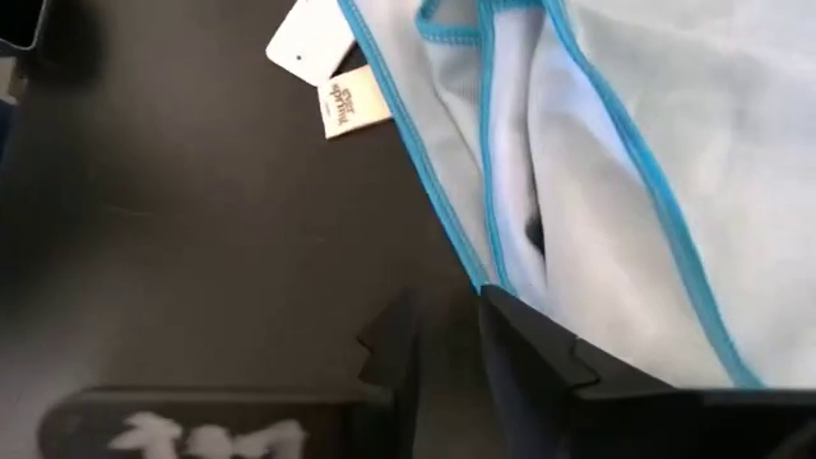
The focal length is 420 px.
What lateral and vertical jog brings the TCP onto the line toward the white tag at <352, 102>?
0.035 m left and 0.046 m up
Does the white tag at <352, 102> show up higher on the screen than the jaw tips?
Yes
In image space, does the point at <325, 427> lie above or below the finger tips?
Below
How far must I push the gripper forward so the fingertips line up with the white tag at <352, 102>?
Approx. 0.085 m
